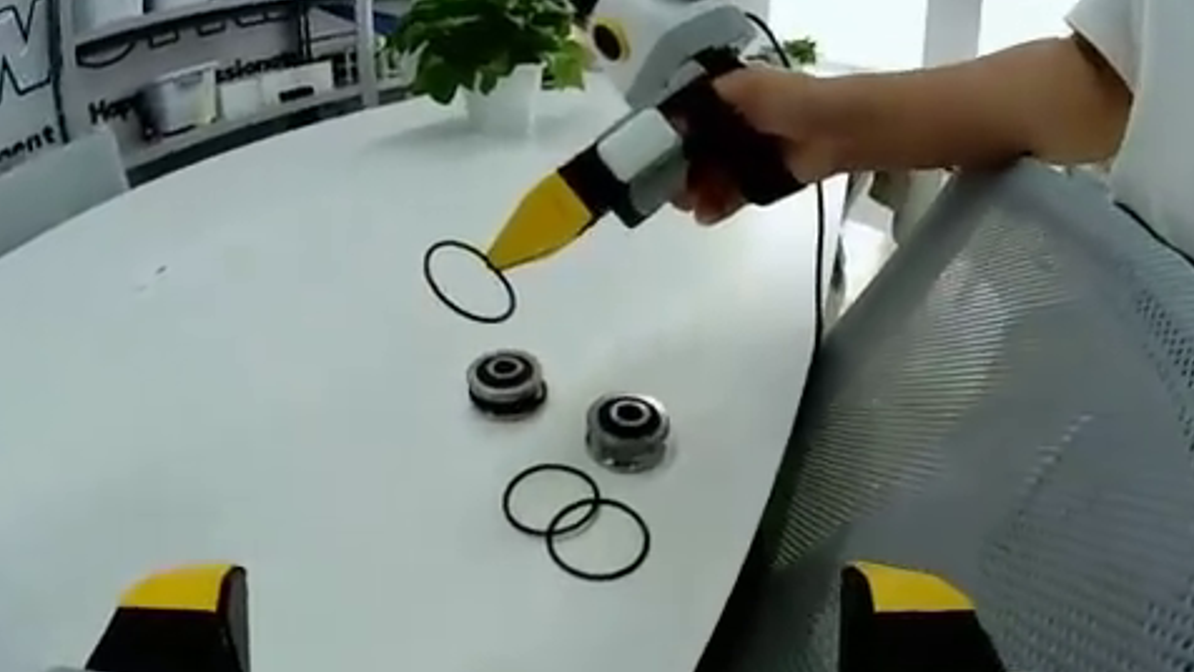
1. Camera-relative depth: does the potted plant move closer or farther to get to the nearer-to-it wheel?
closer
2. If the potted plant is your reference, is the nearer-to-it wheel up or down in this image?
down
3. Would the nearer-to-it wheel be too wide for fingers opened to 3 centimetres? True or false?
true
